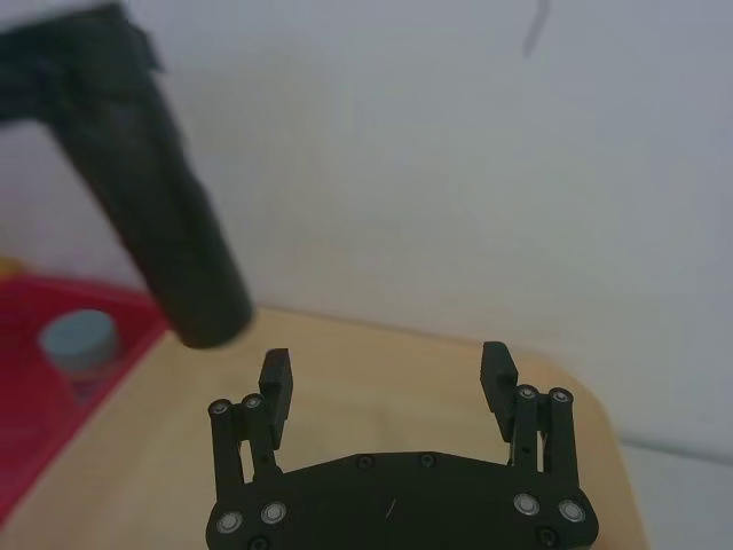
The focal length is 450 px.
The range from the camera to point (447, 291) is 14.3 inches.
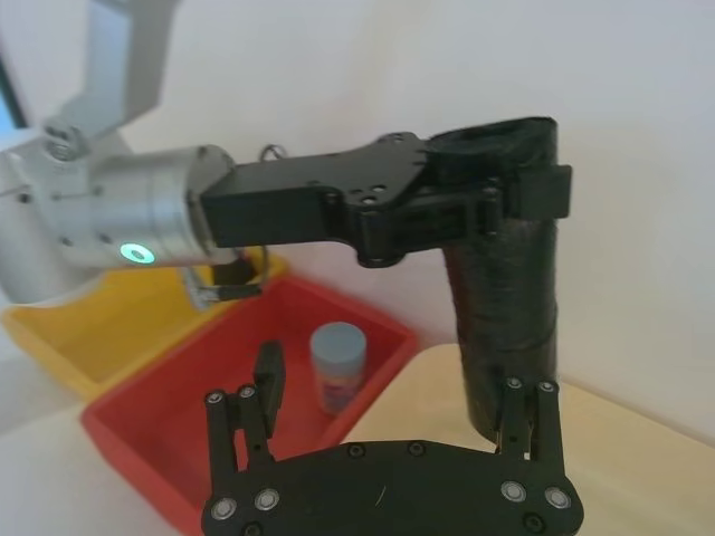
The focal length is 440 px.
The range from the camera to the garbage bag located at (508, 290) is 6.8 inches.
